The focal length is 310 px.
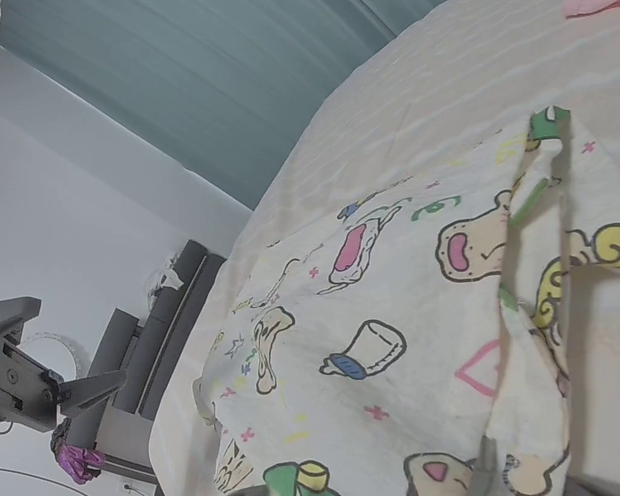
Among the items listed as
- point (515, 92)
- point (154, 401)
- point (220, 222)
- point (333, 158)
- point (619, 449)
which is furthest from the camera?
point (220, 222)

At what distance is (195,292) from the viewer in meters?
2.15

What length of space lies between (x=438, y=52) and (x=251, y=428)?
0.58m

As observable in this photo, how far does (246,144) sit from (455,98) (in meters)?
1.89

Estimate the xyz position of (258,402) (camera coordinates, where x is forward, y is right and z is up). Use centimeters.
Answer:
(14.7, -2.9, -7.5)

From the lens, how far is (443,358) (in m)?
0.09

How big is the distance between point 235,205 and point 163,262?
670 millimetres

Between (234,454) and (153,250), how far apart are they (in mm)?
2294

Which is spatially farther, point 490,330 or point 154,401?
point 154,401

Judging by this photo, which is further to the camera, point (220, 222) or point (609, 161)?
point (220, 222)

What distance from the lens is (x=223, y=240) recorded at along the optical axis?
92.81 inches

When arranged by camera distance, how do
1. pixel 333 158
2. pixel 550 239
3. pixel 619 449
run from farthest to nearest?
pixel 333 158 > pixel 550 239 > pixel 619 449

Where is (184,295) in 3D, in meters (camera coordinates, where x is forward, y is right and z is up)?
(2.116, -0.849, -0.285)

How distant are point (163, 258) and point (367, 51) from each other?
176.5 cm

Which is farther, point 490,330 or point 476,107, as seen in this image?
point 476,107

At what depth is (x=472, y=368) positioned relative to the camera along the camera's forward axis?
0.271 ft

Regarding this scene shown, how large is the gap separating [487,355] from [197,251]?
233.1 centimetres

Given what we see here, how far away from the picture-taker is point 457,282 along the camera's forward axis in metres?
0.10

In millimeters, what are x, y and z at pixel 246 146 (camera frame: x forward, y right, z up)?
(2058, -408, 636)

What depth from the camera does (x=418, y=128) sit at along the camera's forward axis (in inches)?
12.27

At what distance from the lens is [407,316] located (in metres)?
0.11

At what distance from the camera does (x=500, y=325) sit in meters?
0.08

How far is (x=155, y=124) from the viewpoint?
211.5 cm
